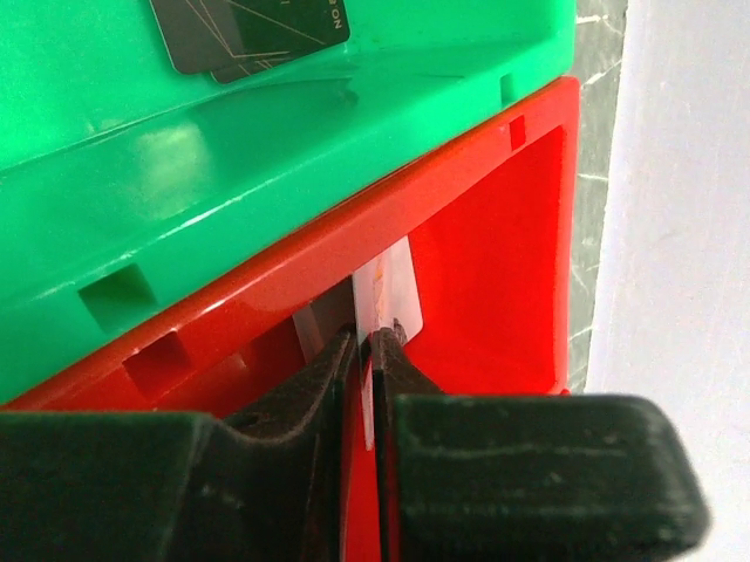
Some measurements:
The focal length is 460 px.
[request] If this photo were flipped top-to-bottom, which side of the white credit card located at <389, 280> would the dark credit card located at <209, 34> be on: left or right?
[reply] left
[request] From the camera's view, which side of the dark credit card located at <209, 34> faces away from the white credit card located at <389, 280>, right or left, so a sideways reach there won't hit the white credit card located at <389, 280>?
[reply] left
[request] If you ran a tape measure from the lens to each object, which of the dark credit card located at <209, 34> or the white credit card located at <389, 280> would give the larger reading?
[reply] the white credit card
